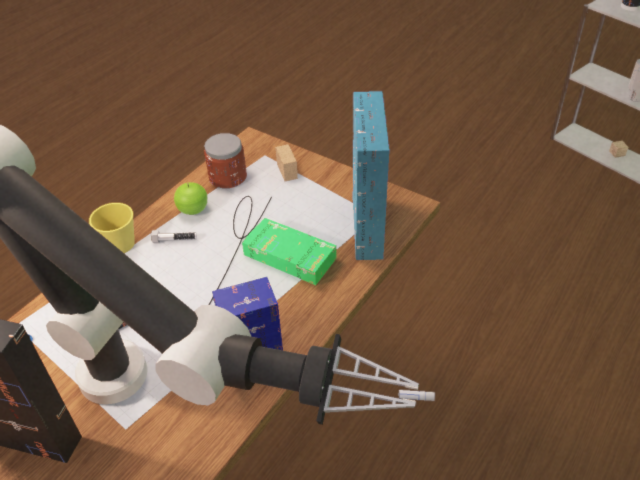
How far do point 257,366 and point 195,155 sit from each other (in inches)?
89.70

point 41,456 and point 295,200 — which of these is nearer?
point 41,456

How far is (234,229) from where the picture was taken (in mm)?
1481

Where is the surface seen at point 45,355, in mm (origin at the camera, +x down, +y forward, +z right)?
(212, 1260, -505)

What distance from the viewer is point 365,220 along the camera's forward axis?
1332 mm

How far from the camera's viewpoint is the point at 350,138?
3.105 metres

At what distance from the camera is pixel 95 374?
3.813 feet

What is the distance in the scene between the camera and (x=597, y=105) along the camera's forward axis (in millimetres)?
3239

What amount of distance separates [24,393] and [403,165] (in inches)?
86.80

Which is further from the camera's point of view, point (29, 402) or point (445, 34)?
point (445, 34)

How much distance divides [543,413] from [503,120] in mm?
1544

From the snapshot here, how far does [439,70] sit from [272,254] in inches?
94.89

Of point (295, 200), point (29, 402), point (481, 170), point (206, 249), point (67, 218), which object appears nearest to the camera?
point (67, 218)

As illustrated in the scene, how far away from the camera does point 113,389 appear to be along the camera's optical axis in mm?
1162

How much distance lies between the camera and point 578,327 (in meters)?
2.313

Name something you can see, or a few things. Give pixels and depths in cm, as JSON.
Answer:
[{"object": "box", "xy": [286, 163], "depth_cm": 156.0}]

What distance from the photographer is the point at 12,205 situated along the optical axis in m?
0.903

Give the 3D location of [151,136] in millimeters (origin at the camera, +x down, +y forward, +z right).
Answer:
(-477, 3156, -776)
